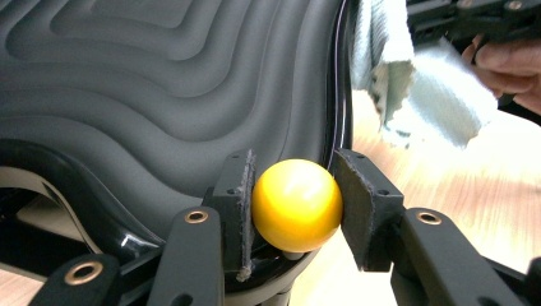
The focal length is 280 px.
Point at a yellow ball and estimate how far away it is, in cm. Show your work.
Location: (295, 195)
Opposite edges: (296, 160), (296, 251)
Span in the image = 251 - 160 = 91 px
Real span ~ 2.9 cm
Depth = focal length * real span / span in the image = 280 * 2.9 / 91 = 8.9 cm
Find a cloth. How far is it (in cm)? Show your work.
Location: (434, 102)
Opposite edges: (357, 18), (463, 146)
Span in the image = sqrt((463 - 357)**2 + (146 - 18)**2) = 166 px
Real span ~ 11.3 cm
Depth = focal length * real span / span in the image = 280 * 11.3 / 166 = 19.1 cm
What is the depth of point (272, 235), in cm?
8.6
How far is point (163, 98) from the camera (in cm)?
15.0
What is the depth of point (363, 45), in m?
0.17
